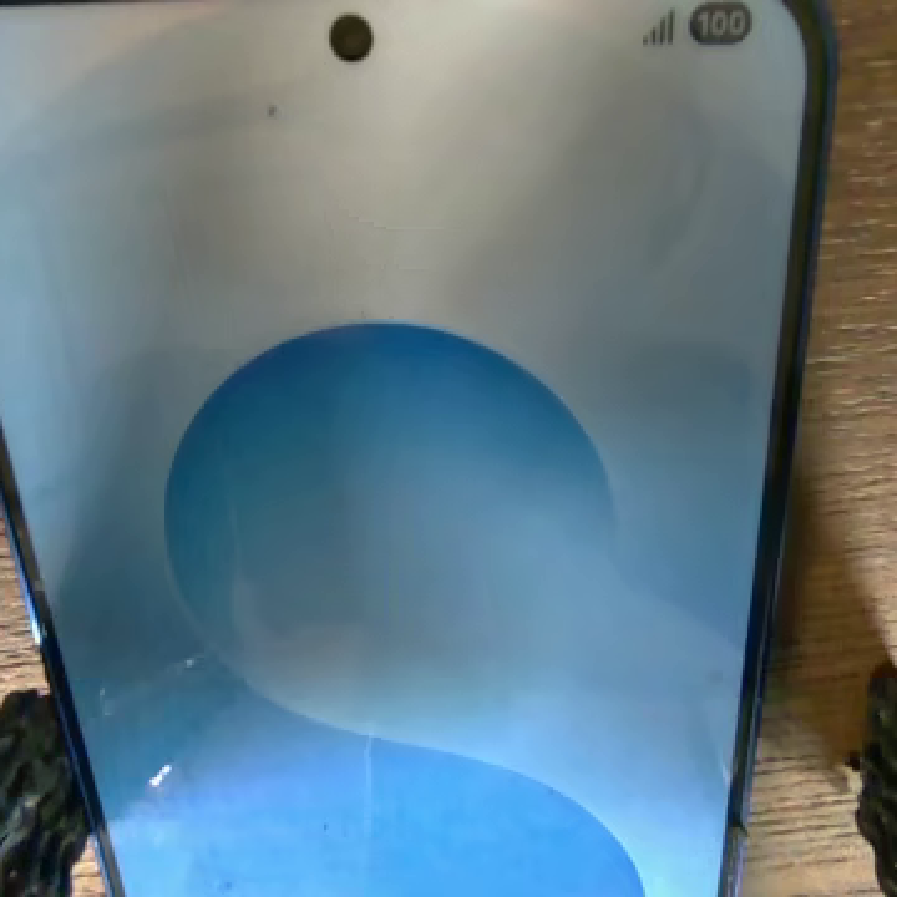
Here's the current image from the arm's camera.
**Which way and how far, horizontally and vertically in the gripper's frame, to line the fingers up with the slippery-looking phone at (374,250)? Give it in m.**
Left 0.010 m; up 0.056 m.

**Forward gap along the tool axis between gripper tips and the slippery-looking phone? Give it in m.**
0.005 m.

